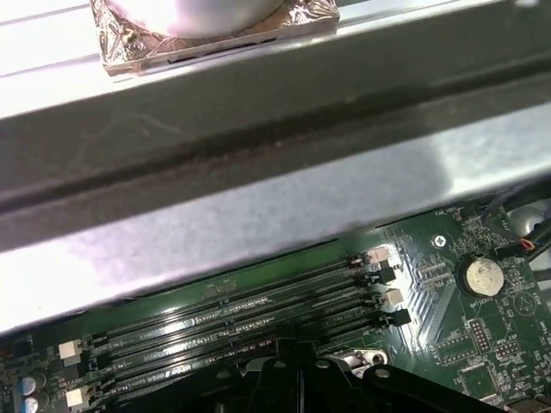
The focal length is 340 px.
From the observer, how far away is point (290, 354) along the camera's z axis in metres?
0.119

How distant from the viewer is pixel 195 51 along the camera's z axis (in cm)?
22.5

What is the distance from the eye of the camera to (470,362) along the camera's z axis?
0.567ft

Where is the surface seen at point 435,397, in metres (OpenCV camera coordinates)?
(0.043, 0.050, 0.090)

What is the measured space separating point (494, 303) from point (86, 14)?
1.031 feet

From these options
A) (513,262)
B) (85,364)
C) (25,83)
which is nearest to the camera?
(85,364)

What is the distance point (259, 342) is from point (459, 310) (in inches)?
4.18

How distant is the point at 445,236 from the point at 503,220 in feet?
0.117

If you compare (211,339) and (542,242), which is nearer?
(211,339)

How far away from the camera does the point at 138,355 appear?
16.7cm

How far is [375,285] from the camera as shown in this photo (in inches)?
6.66

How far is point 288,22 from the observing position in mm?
227

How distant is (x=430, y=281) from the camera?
181 mm

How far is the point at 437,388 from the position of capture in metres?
0.095

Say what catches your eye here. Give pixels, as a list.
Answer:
- grey case wall [257,197]

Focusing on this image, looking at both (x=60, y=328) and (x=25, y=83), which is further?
(x=25, y=83)

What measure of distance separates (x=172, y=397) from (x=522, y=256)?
0.189 meters

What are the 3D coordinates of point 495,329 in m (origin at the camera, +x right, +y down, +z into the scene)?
(0.116, 0.062, 0.177)
